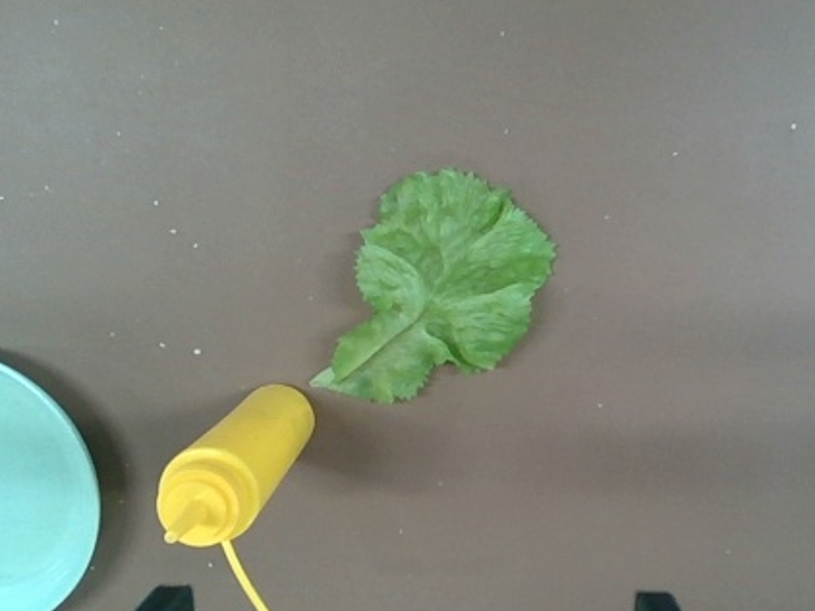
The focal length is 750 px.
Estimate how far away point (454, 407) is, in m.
0.48
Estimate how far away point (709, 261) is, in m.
0.47
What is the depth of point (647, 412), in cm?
48.3
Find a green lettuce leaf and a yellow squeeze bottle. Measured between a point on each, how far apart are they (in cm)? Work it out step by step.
Green lettuce leaf: pixel (454, 260), depth ≈ 45.9 cm
Yellow squeeze bottle: pixel (219, 482), depth ≈ 34.0 cm
Offset in the image plane ≈ 15.4 cm
Depth offset = 45.9 − 34.0 = 11.9 cm
Total distance = √(offset in the image plane² + depth offset²) = √(15.4² + 11.9²) = 19.5 cm
